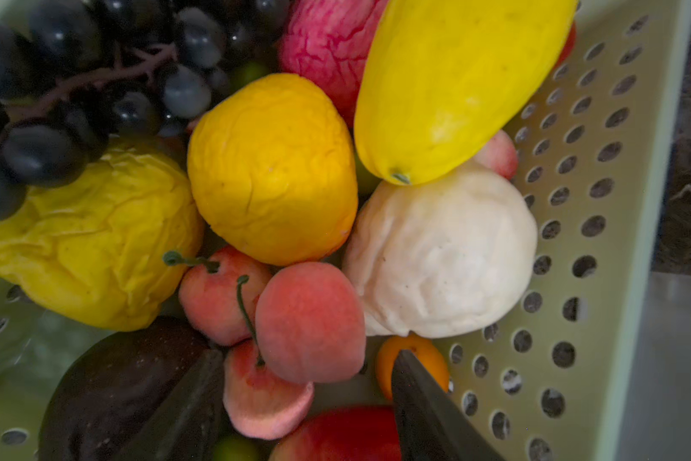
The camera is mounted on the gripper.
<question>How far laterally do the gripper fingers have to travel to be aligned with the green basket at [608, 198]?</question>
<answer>My estimate is 110 millimeters to the right.</answer>
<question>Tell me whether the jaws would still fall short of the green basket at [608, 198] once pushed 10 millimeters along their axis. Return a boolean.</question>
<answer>True</answer>
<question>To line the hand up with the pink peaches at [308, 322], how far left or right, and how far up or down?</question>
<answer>About 1 millimeter to the right and 15 millimeters up.</answer>
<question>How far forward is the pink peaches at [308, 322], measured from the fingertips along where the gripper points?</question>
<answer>5 millimeters or so.</answer>
